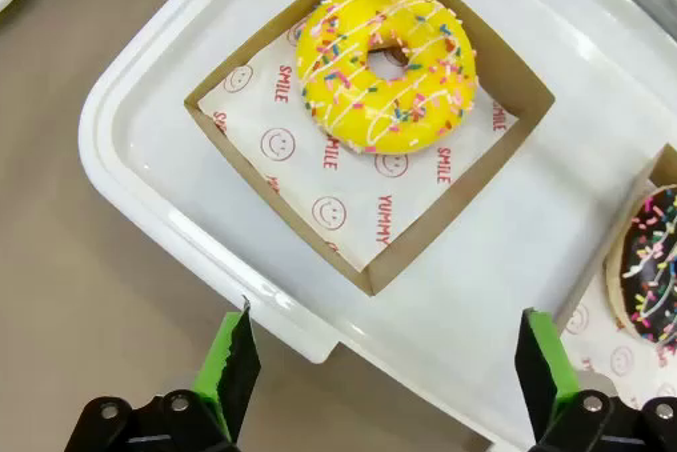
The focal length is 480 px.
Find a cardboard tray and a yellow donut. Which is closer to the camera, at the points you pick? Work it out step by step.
Cardboard tray: pixel (507, 78), depth: about 25.1 cm
Yellow donut: pixel (377, 115), depth: about 22.3 cm
Comparison: 22.3 < 25.1
Answer: yellow donut
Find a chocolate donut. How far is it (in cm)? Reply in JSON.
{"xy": [671, 264], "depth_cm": 22.7}
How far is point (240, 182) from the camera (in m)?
0.240
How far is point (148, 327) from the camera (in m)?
0.229
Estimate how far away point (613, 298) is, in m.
0.238
